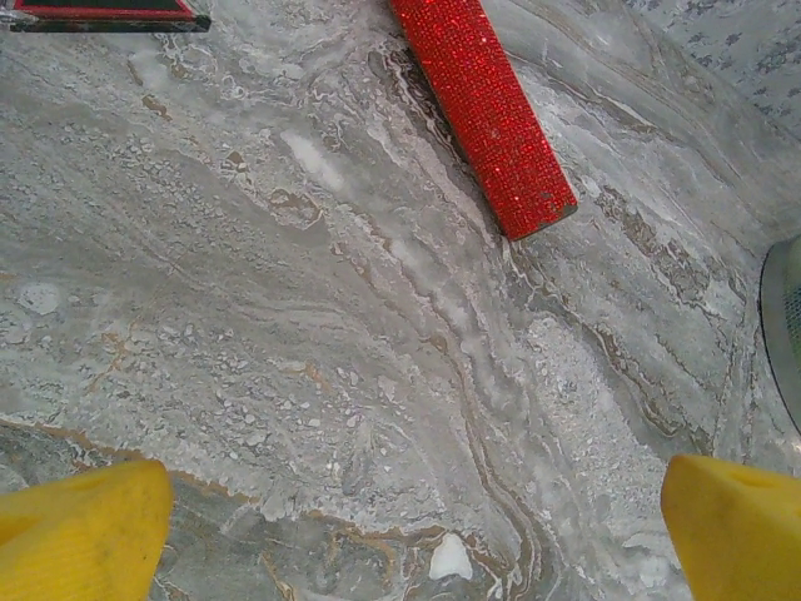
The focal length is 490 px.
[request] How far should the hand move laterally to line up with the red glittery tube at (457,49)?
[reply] 2.1 centimeters to the right
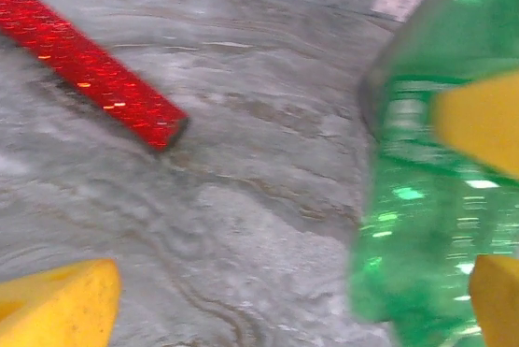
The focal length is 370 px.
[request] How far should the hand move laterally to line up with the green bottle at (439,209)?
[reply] 5.2 centimeters to the right
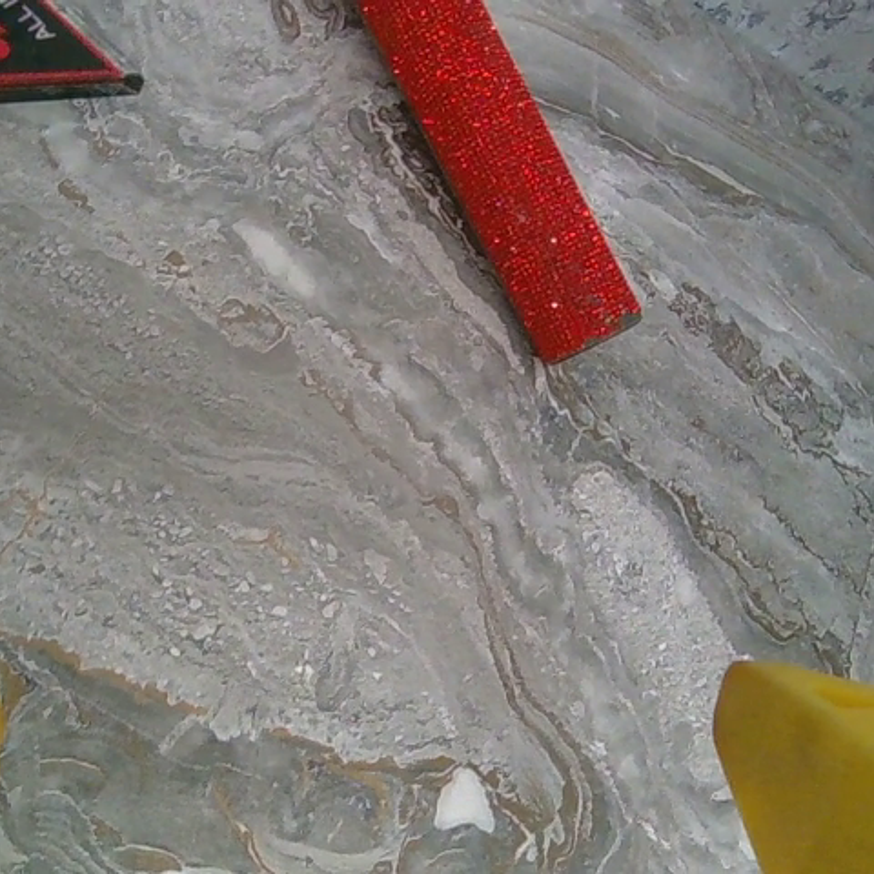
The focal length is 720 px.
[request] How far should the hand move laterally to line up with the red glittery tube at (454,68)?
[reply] 3.5 centimeters to the right
